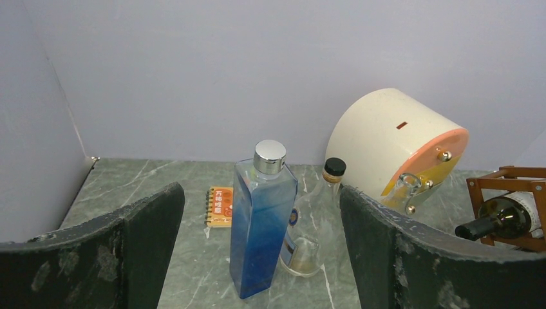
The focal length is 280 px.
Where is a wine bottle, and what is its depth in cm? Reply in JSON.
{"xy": [507, 220], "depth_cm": 46.4}
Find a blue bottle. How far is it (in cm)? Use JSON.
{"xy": [264, 179], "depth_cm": 30.4}
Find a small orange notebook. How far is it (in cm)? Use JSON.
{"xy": [219, 193], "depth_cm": 62.8}
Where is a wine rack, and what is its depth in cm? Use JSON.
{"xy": [503, 179], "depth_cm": 49.4}
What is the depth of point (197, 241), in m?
0.544
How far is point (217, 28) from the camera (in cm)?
52.0
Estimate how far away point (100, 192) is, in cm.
60.0
